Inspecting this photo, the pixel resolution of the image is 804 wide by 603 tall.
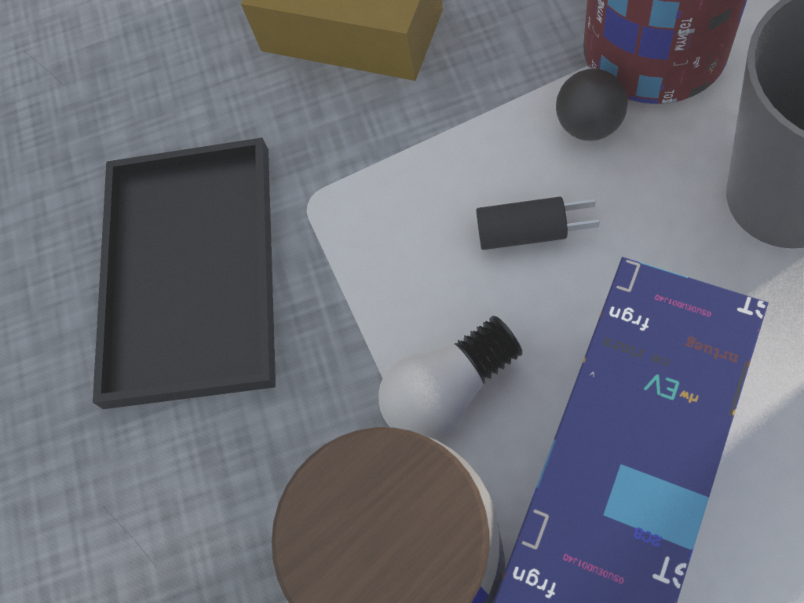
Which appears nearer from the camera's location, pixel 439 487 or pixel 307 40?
pixel 439 487

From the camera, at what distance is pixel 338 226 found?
1.666 feet

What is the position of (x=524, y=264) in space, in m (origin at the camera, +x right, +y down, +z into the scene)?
(0.068, -0.021, 0.483)

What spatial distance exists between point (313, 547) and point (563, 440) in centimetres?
10.4

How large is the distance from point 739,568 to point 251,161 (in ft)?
1.144

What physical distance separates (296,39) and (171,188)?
0.120 m

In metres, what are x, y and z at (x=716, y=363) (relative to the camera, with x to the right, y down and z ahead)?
(0.124, 0.025, 0.344)

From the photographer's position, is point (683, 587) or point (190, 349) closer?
point (683, 587)

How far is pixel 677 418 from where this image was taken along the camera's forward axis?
338 mm

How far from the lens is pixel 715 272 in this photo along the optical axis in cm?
46.6

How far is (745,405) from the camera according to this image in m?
0.437

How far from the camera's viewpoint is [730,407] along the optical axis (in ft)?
1.106

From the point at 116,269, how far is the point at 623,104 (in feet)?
1.004

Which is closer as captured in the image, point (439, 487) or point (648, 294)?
point (439, 487)

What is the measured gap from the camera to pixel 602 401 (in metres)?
0.345

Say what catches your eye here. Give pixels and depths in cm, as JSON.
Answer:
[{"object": "bulb", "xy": [444, 380], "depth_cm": 42.1}, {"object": "plug", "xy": [528, 222], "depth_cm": 46.9}]

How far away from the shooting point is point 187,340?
0.489m

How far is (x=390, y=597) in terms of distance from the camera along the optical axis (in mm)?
316
